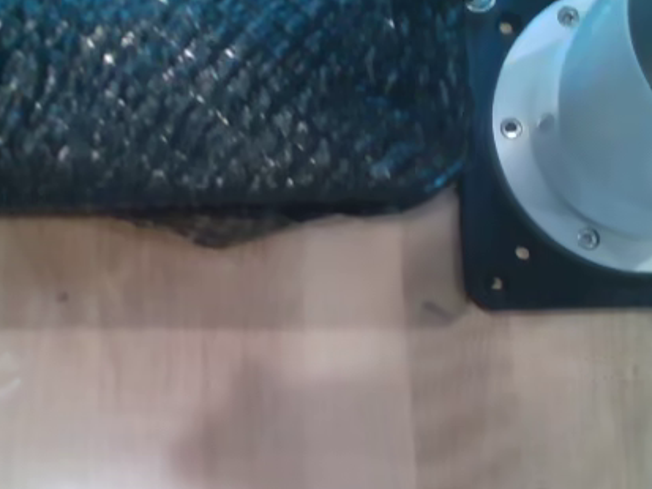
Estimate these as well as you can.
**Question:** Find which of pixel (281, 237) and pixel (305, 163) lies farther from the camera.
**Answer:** Pixel (281, 237)

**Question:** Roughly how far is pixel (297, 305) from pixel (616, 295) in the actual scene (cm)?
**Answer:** 13.1 cm

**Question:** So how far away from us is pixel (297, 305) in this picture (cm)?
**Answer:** 40.2 cm

